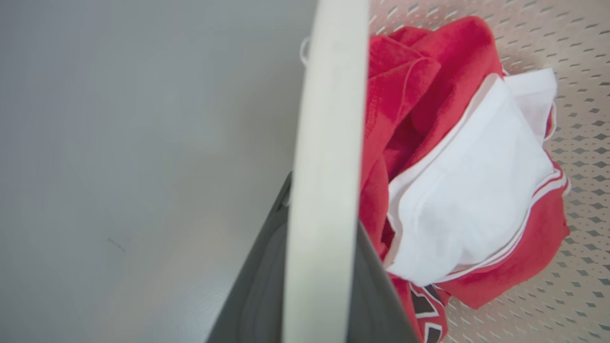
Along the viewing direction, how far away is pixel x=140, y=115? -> Its depth is about 173 mm.
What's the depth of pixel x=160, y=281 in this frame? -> About 180 mm.
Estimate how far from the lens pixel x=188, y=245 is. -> About 183 mm.
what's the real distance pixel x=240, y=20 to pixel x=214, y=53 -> My estimate is 34 mm.
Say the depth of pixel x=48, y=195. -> The depth is 165 mm.
